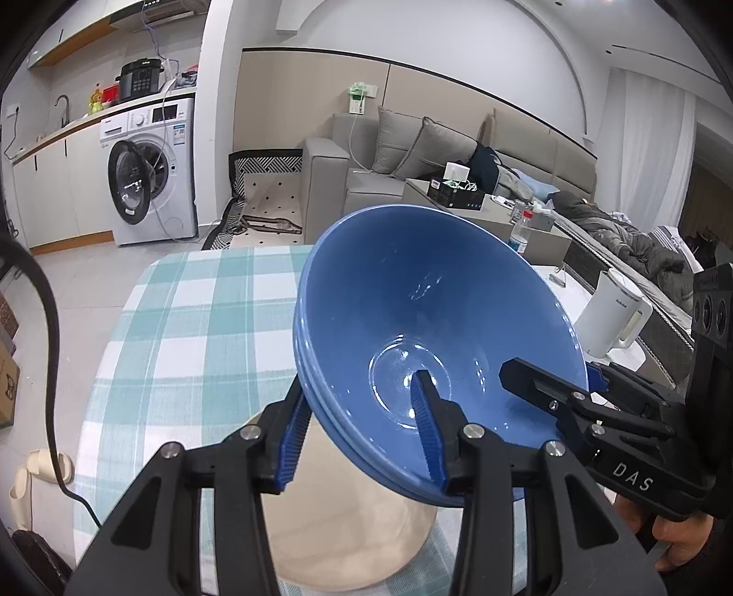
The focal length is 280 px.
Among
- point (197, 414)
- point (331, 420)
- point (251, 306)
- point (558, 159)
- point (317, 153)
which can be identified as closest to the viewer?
point (331, 420)

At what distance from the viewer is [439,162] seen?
1.490m

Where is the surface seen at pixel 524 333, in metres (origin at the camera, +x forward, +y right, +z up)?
(0.171, 0.111, -0.020)

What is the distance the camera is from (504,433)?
0.464 ft

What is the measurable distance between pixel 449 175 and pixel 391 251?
1.070 meters

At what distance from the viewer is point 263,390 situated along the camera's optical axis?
316mm

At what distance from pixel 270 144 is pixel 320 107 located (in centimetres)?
43.4

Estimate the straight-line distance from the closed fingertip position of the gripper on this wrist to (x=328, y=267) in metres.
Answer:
0.055

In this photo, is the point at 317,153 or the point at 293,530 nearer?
the point at 293,530

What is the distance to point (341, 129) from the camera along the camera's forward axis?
1.614 metres

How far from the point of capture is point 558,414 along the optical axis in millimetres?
107

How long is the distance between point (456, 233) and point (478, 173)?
162.0cm

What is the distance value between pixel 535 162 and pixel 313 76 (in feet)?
6.707

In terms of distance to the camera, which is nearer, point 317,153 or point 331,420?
point 331,420

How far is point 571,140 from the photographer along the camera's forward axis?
6.741 feet

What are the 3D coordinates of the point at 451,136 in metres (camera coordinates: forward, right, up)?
(1.390, 0.516, 0.993)

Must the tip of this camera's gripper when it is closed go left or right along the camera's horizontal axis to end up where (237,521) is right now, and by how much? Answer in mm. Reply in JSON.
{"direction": "left", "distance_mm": 28}

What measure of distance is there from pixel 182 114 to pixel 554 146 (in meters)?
3.042

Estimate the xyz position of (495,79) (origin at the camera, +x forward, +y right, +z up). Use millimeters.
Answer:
(1613, 1117, 1917)

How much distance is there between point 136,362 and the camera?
296 mm

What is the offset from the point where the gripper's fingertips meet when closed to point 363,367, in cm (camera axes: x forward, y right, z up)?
(2.8, 0.0, -0.1)

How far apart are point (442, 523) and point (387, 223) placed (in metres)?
0.285

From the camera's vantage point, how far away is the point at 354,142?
1.676 m

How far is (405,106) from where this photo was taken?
1.693 m

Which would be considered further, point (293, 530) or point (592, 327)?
point (592, 327)

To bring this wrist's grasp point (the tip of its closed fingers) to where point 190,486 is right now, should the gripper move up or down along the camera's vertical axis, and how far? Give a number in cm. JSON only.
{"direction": "down", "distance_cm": 1.8}

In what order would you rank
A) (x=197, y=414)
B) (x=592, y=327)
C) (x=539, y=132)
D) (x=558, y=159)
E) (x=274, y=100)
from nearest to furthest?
(x=197, y=414), (x=592, y=327), (x=274, y=100), (x=539, y=132), (x=558, y=159)
